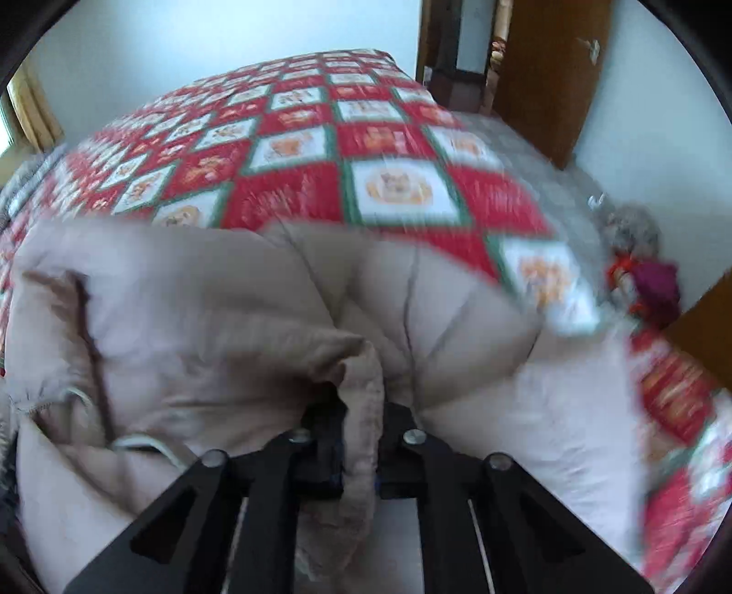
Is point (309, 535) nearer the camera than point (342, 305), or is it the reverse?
When point (309, 535) and point (342, 305) are compared by distance to the camera, the closer is point (309, 535).
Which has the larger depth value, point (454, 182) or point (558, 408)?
Of point (454, 182) and point (558, 408), the one sitting further away is point (454, 182).
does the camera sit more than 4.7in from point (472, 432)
no
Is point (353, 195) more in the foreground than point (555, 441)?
no
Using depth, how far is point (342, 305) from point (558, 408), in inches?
A string stretched from point (342, 305) to point (558, 408) would measure 4.2in.
